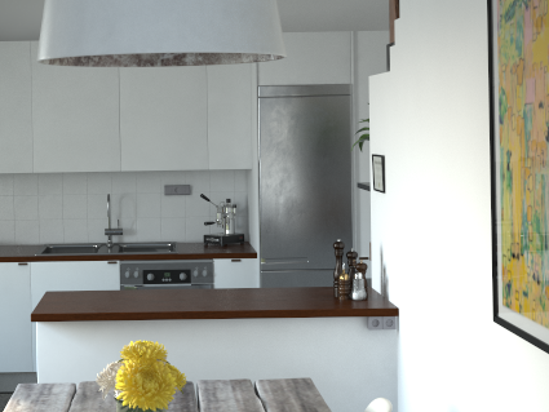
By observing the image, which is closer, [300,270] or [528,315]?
[528,315]

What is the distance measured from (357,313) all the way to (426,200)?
2.68 feet

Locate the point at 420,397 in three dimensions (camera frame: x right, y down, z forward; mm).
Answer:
(604, 800, 4962)

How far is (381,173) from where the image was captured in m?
5.61

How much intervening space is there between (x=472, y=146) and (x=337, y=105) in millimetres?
3556

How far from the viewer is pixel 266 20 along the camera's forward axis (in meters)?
3.02

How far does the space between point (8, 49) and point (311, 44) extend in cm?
205

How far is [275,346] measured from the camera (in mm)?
5352

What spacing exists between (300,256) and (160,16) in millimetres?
4860

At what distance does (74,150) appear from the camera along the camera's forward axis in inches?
304

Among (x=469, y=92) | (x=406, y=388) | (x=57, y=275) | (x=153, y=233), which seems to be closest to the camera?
(x=469, y=92)

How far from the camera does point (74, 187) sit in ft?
26.9

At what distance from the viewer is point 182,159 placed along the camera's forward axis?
780 centimetres

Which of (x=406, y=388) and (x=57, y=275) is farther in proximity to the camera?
(x=57, y=275)

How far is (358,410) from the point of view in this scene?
5410mm

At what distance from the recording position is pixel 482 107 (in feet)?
12.8

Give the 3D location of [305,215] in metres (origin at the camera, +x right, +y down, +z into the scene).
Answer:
(0.20, 0.06, 7.60)

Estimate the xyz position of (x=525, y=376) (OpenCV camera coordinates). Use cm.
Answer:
(74, 51, 356)

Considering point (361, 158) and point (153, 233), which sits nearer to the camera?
point (361, 158)

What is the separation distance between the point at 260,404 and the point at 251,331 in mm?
1276

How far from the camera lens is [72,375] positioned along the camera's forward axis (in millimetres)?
5267

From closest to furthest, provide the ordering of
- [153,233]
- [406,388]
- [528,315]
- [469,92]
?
1. [528,315]
2. [469,92]
3. [406,388]
4. [153,233]

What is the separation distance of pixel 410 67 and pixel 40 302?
2080mm
